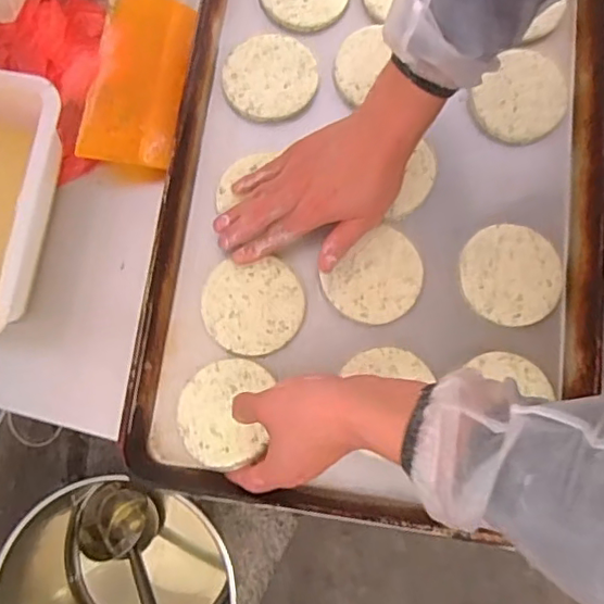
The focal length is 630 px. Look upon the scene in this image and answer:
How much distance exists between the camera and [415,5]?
44.8cm

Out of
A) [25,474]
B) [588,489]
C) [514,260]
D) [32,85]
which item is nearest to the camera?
[588,489]

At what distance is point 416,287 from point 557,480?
26.3 cm

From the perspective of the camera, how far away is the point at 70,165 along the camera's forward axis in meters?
0.60

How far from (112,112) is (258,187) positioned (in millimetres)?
158

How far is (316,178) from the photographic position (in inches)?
21.72

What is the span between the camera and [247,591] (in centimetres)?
127.8

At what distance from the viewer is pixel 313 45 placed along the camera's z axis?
649 millimetres

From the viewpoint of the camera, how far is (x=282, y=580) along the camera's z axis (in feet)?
4.27

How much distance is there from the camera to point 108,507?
1.28 meters

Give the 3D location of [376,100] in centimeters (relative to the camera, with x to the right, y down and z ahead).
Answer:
(6.2, -16.9, 51.6)

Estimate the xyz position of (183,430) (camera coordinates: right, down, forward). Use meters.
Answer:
(-0.108, 0.115, 0.569)

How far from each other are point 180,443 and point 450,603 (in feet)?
3.15

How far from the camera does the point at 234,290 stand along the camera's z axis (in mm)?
589

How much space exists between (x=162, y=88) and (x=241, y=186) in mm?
131

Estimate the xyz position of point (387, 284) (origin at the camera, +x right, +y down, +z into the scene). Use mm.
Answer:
(80, -18, 594)

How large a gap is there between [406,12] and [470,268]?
0.812 feet

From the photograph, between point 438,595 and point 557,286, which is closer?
point 557,286

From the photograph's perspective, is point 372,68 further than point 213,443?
Yes

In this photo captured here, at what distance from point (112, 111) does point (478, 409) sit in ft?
1.39

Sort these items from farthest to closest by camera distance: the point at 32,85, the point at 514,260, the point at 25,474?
the point at 25,474 → the point at 514,260 → the point at 32,85

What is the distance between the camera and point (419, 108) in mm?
509

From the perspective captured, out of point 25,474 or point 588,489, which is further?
point 25,474
